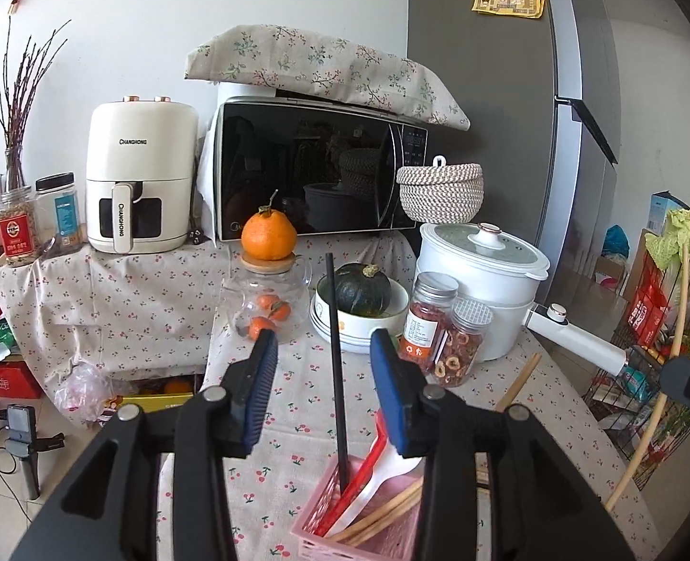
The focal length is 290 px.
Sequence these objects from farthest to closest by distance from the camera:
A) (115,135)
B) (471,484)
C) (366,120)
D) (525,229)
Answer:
(525,229)
(366,120)
(115,135)
(471,484)

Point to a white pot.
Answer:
[484,269]

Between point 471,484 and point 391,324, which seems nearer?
point 471,484

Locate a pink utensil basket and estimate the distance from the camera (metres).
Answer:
(317, 513), 0.161 metres

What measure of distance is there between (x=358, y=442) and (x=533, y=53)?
850 millimetres

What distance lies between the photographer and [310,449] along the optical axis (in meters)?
0.284

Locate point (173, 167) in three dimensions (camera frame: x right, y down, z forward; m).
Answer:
(-0.311, -0.204, 0.442)

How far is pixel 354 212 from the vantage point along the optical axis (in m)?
0.603

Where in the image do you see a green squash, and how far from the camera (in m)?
(360, 293), 0.433 m

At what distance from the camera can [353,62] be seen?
0.423 metres

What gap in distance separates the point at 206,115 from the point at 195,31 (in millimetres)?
262

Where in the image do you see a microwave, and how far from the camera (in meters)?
(317, 173), 0.520 meters

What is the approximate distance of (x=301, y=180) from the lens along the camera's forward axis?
510 millimetres

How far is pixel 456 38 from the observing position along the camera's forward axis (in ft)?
1.952

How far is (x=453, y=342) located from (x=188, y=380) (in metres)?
0.544

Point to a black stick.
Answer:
[336,346]

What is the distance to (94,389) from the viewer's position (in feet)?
1.206

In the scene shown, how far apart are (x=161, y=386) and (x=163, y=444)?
608 mm

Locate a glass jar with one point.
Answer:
[269,302]

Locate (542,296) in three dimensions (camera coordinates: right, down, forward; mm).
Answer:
(470, 44, 586)

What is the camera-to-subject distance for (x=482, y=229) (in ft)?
1.434

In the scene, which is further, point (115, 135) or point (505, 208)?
point (505, 208)

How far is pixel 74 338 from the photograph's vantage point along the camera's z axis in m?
0.392
